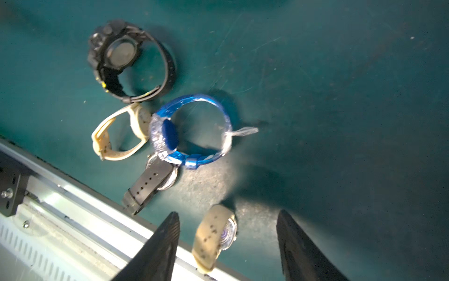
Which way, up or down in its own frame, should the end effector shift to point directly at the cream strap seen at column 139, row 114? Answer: Up.
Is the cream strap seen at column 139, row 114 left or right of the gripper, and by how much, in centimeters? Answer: Left: 9.2 cm.
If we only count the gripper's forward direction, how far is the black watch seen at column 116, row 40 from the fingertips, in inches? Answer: Approx. 4.5 in.
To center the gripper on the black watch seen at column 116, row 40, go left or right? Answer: Left.
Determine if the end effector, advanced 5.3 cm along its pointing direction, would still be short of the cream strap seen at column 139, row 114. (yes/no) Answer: Yes.
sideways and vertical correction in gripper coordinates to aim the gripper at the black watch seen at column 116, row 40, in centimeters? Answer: Left: 10.7 cm and up: 9.7 cm.
